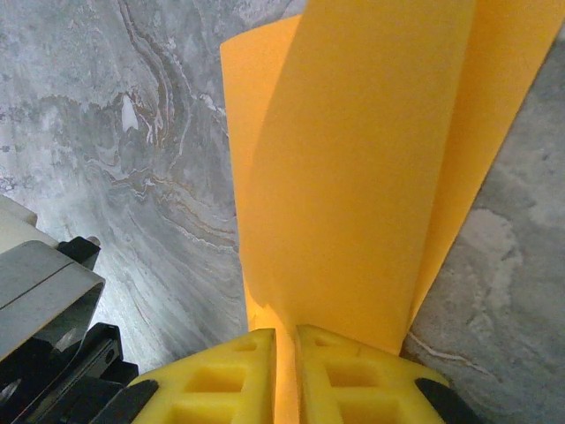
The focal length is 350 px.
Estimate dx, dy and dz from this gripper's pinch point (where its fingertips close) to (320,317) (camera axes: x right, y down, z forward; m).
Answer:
(0.008, -0.009, -0.006)

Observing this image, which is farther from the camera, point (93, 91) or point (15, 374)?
point (93, 91)

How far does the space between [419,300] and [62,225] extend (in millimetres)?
385

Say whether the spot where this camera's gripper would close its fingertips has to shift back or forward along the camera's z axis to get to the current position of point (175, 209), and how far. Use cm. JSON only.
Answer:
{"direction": "forward", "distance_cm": 5.5}

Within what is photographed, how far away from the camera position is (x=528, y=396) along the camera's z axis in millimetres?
58

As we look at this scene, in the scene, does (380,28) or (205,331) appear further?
(205,331)

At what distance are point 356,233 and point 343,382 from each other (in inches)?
1.24

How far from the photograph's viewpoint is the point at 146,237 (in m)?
0.178

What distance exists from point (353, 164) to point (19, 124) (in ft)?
1.844

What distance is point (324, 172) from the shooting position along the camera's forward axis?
7.8 cm

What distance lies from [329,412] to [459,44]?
0.062 meters

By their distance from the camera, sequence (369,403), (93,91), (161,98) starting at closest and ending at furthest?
(369,403)
(161,98)
(93,91)

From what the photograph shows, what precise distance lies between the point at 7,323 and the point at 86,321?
0.104 feet

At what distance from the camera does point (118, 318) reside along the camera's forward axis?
9.61 inches

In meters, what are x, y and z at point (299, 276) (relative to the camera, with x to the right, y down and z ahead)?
(0.004, 0.017, 0.091)

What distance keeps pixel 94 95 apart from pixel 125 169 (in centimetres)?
6.0

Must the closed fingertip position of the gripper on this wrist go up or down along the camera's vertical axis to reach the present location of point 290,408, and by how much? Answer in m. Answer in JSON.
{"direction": "down", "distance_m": 0.023}

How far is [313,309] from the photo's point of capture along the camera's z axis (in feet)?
0.292

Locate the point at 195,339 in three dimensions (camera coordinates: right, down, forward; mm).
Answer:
(-39, 57, 153)

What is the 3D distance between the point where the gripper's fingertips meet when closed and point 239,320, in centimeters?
3.4

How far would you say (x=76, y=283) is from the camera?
9.0cm

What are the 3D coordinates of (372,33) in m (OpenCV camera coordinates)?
(0.017, -0.033, 0.064)

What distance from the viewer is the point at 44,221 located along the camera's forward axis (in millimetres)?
448

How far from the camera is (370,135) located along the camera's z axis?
68 millimetres

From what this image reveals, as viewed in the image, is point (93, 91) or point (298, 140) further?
point (93, 91)

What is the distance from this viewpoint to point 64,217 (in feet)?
1.113

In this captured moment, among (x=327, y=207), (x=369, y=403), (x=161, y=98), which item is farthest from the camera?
(x=161, y=98)
